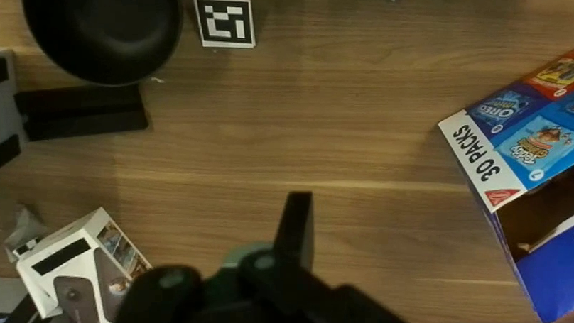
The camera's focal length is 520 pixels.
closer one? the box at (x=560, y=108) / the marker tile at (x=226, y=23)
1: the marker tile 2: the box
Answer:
2
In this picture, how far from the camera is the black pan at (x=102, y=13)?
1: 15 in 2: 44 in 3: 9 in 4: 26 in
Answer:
4
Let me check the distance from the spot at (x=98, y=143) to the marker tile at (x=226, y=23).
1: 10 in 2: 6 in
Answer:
1
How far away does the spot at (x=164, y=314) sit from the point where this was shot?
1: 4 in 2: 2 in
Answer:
1
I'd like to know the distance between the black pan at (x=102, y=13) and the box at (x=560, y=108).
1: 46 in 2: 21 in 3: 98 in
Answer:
2
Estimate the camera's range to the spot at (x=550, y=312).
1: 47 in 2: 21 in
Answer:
2
